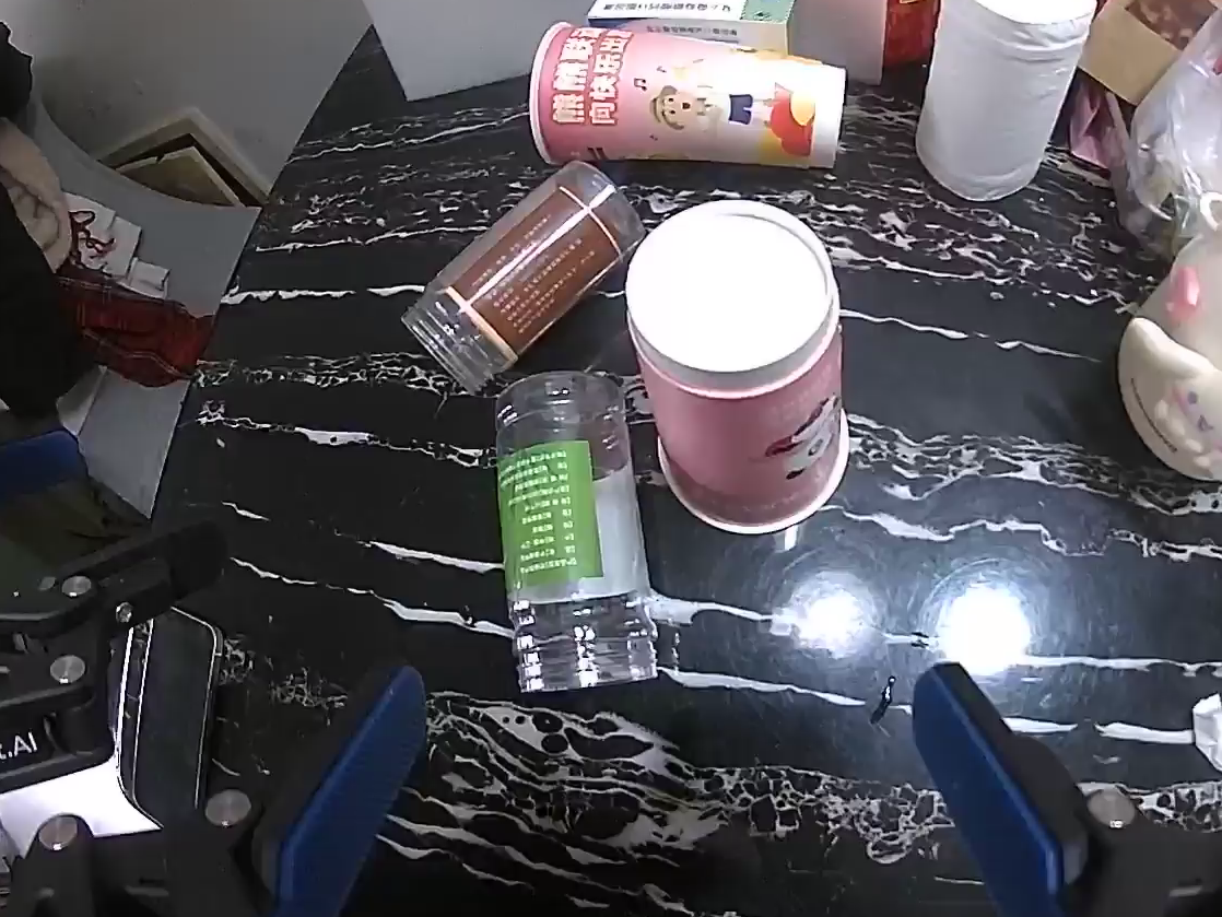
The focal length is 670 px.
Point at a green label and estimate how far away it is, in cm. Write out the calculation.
Position in the image: (547, 484)
Endpoints: (540, 445), (555, 583)
Apparent size = √((555 − 540)² + (583 − 445)²) = 139 px
Real size ≈ 5.5 cm
Depth = focal length × real size / apparent size = 670 × 5.5 / 139 = 26.5 cm
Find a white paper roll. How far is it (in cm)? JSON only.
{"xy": [1013, 21], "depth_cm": 21.2}
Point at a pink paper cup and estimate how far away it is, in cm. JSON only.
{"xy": [607, 90], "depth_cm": 30.9}
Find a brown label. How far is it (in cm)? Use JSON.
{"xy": [552, 253], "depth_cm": 29.6}
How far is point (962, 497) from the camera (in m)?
0.289
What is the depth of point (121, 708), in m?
0.333
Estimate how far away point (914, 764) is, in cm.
25.9
